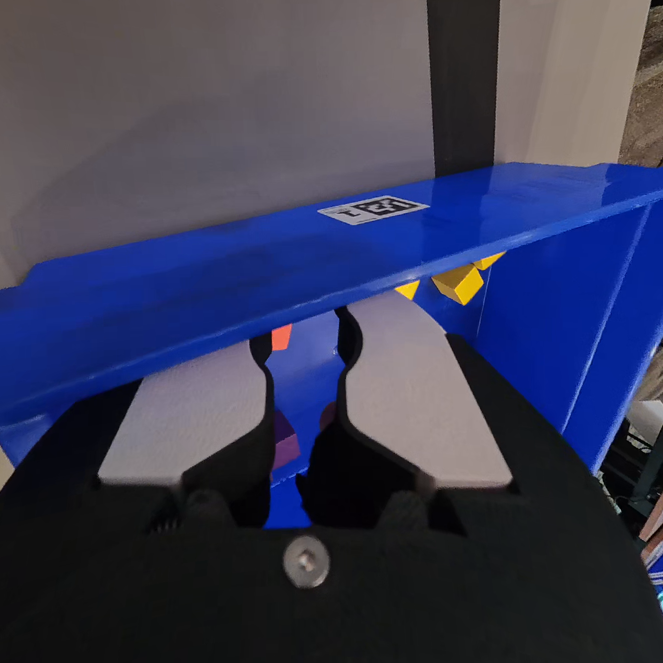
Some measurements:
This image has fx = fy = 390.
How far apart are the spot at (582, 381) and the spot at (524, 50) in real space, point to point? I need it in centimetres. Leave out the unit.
20.3
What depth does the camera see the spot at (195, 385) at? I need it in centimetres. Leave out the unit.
7.9
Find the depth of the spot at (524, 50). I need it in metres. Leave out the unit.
0.207
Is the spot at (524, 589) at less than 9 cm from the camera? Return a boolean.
True
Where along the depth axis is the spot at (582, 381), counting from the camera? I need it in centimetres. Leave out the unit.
26.5
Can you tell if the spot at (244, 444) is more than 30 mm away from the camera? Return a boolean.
True
